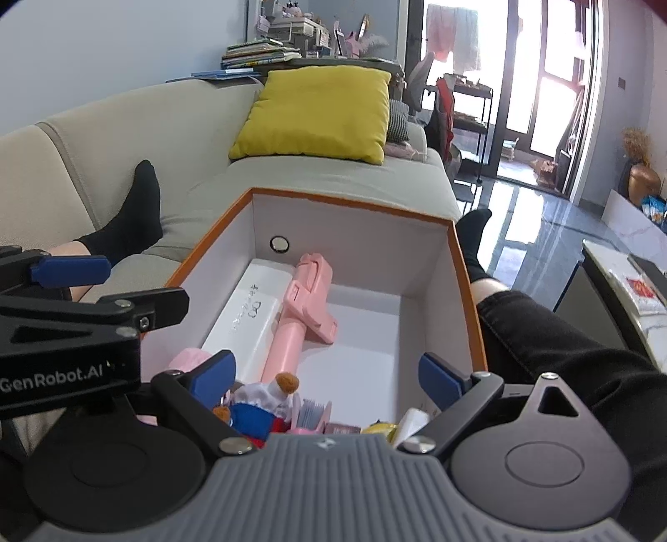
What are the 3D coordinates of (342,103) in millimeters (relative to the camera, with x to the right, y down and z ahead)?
(15, -496, 720)

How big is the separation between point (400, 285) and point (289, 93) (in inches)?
28.50

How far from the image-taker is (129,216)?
1.337 ft

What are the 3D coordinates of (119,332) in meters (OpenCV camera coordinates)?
(-0.064, 0.013, 0.074)

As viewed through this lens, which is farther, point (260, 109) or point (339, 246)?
point (260, 109)

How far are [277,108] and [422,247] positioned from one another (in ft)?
2.262

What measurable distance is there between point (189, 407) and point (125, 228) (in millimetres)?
455

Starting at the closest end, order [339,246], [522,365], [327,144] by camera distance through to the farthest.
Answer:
[522,365], [339,246], [327,144]

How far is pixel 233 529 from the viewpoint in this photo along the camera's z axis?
34mm

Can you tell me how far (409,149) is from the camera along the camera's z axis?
792 mm

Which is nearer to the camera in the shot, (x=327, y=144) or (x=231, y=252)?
(x=231, y=252)

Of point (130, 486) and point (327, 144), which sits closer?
point (130, 486)

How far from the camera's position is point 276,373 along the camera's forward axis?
0.733ft

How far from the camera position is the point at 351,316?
1.018ft

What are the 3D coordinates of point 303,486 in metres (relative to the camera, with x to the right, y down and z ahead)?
(-0.006, 0.034, 0.045)

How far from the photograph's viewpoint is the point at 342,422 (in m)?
0.225

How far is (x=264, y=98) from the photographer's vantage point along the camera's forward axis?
29.79 inches

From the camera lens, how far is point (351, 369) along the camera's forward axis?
0.266m

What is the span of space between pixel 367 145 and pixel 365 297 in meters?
0.522

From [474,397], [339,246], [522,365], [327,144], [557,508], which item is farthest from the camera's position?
[327,144]

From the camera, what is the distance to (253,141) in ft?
2.399

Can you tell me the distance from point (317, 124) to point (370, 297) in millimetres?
584
